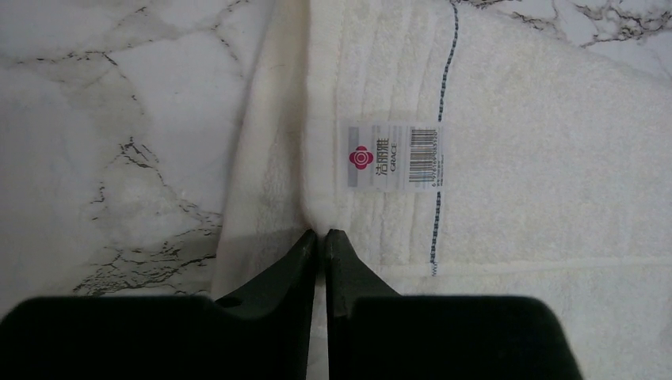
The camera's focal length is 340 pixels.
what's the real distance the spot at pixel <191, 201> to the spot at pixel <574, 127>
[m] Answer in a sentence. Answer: Measured in 3D, the distance from the spot at pixel <191, 201> to the spot at pixel <574, 127> is 0.207 m.
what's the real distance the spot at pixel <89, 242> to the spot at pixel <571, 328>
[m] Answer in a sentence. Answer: Measured in 3D, the distance from the spot at pixel <89, 242> to the spot at pixel <571, 328> is 0.254 m.
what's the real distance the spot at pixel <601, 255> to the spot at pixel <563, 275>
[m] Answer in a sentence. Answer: Measured in 3D, the distance from the spot at pixel <601, 255> to the spot at pixel <563, 275> is 0.032 m.
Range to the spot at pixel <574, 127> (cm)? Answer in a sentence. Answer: The distance between the lens and the spot at pixel <574, 127> is 19.6 cm.
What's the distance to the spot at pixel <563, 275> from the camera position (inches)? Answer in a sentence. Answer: The distance between the lens and the spot at pixel <563, 275> is 7.9 in.
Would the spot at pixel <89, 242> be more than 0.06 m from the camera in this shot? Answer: Yep.
